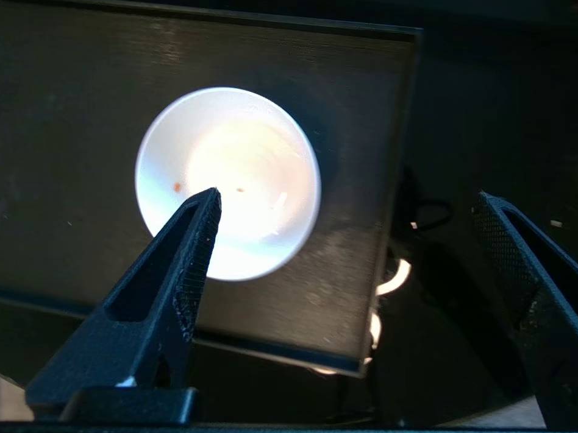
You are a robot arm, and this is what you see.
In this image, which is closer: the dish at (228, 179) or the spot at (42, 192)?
The dish at (228, 179)
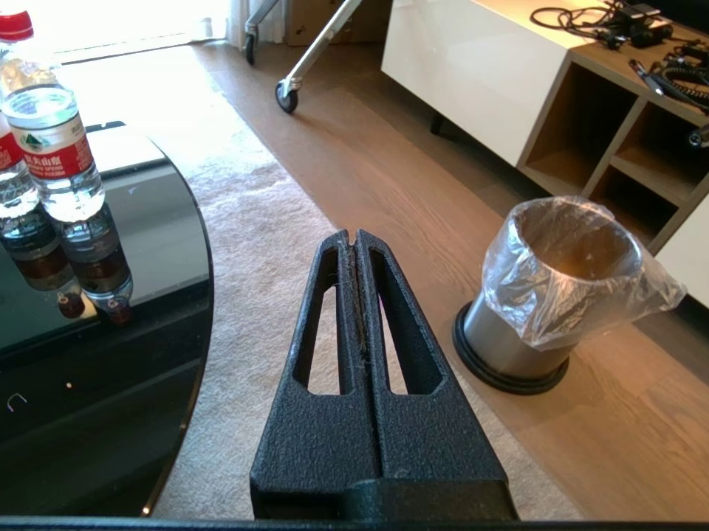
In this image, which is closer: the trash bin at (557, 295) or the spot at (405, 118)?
The trash bin at (557, 295)
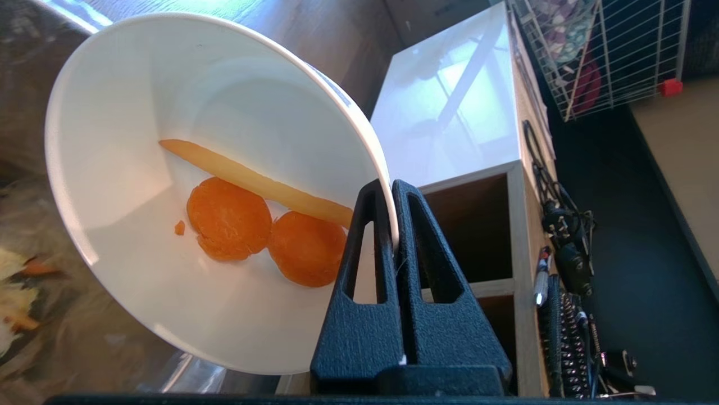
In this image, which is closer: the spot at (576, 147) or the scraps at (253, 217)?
The scraps at (253, 217)
